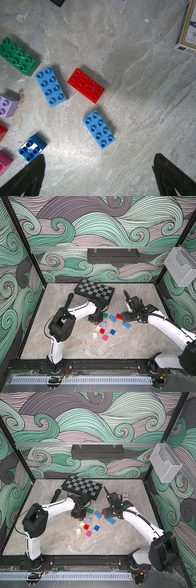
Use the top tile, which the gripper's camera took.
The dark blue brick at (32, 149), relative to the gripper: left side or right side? Left
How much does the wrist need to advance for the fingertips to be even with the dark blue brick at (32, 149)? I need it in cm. Approximately 7.3 cm
